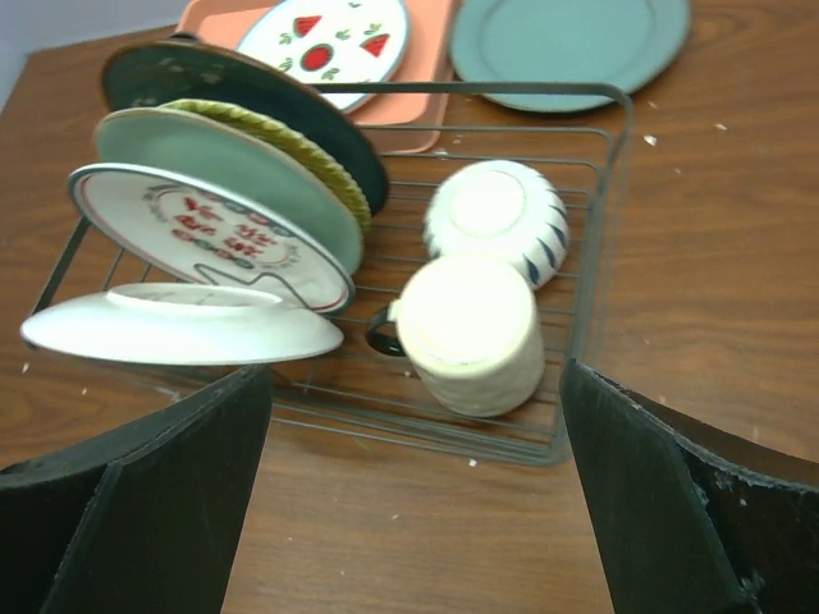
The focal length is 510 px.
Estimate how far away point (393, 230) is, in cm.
45.9
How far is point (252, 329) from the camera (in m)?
0.307
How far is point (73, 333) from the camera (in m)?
0.279
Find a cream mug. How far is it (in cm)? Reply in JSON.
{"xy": [467, 326], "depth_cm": 28.4}
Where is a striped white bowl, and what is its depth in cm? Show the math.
Position in the image: (493, 218)
Endpoints: (432, 197), (568, 239)
Size in pixels = sqrt((568 - 432)^2 + (239 - 197)^2) = 142 px
True size: about 10.5 cm
Distance from the camera = focal length * true size / size in pixels = 510 * 10.5 / 142 = 37.7 cm
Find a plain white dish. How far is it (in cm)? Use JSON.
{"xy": [179, 326], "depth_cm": 29.4}
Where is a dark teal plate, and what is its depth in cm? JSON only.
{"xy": [243, 96], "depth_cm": 31.7}
